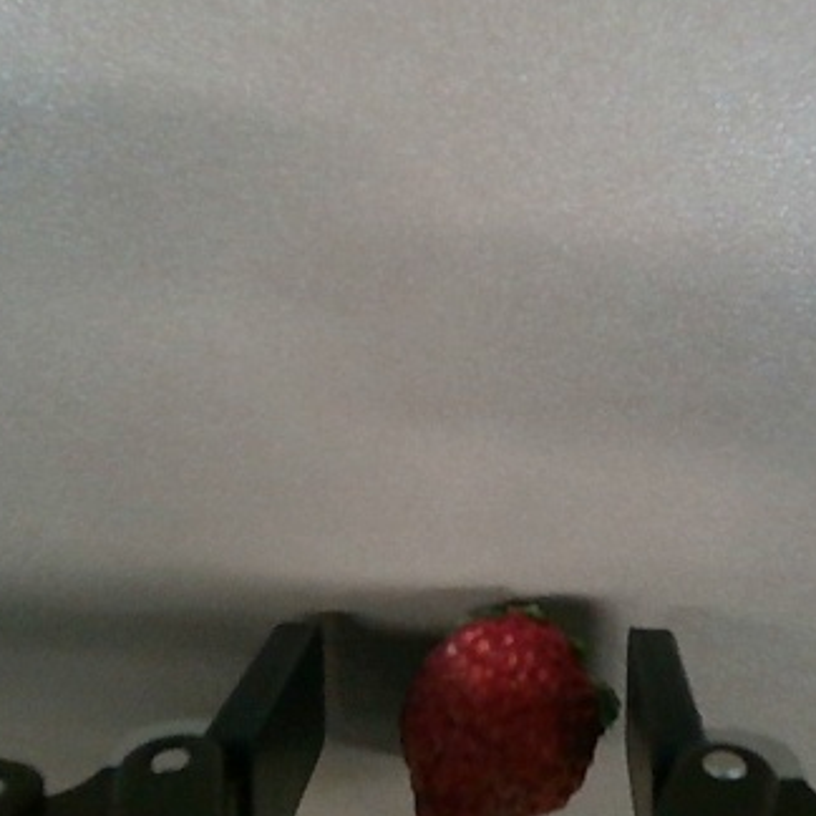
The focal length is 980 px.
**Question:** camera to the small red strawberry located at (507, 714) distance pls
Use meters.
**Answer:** It's 0.143 m away.

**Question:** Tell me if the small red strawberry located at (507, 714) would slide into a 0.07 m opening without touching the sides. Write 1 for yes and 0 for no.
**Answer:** 1

